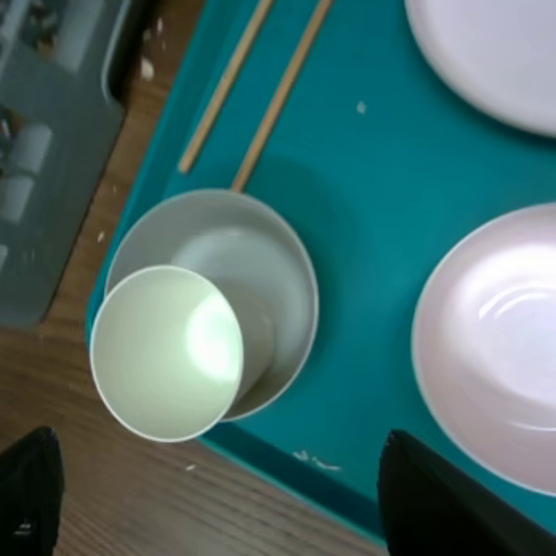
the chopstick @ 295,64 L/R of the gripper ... right
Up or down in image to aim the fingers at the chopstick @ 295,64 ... up
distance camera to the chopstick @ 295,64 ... 0.31 meters
